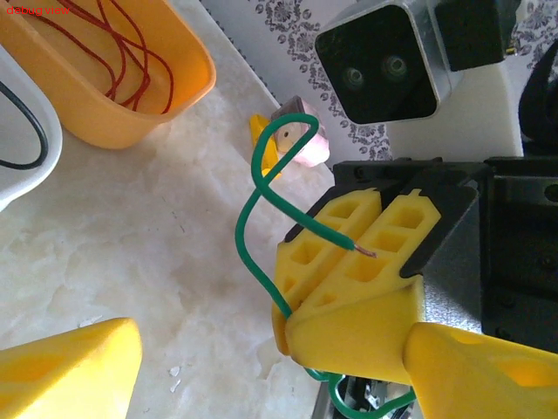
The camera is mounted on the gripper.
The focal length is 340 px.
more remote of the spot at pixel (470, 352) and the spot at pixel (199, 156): The spot at pixel (199, 156)
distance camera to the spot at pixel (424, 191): 4.5 inches
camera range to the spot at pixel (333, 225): 4.8 inches
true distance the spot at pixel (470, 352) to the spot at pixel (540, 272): 2.5 inches
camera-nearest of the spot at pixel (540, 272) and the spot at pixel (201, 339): The spot at pixel (540, 272)
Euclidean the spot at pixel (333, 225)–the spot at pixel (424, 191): 1.3 inches
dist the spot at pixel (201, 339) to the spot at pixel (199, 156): 7.5 inches
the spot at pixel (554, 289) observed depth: 4.4 inches
